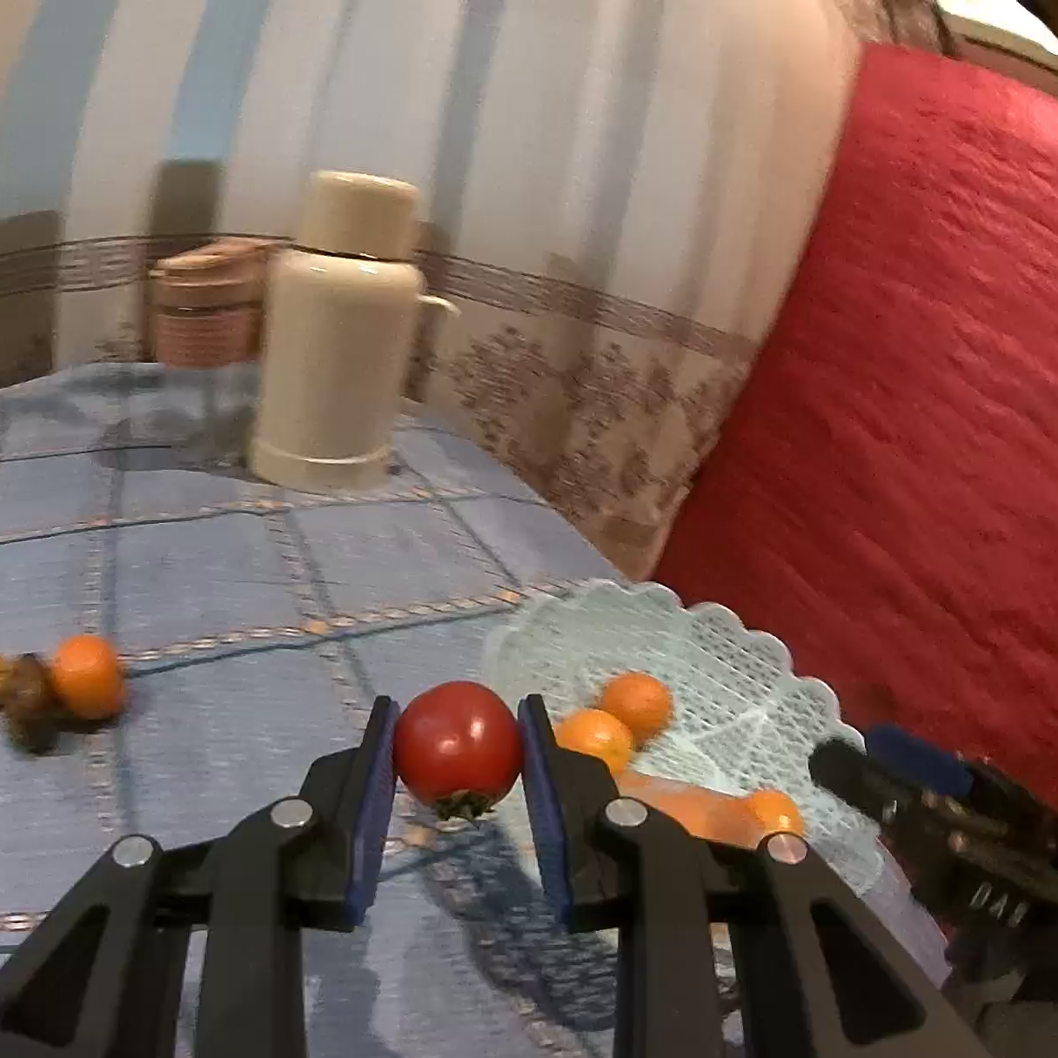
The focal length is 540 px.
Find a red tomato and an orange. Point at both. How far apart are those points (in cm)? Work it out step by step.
Red tomato: at (456, 747), depth ≈ 10.5 cm
Orange: at (83, 669), depth ≈ 18.8 cm
Gap in the image plane ≈ 16.1 cm
Depth gap = 18.8 - 10.5 = 8.3 cm
Total distance = sqrt(gap in the image plane^2 + depth gap^2) = sqrt(16.1^2 + 8.3^2) = 18.1 cm
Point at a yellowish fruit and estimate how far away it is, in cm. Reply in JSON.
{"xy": [586, 732], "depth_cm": 22.4}
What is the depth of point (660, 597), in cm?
29.2
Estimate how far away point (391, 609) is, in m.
0.31
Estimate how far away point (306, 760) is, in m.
0.22
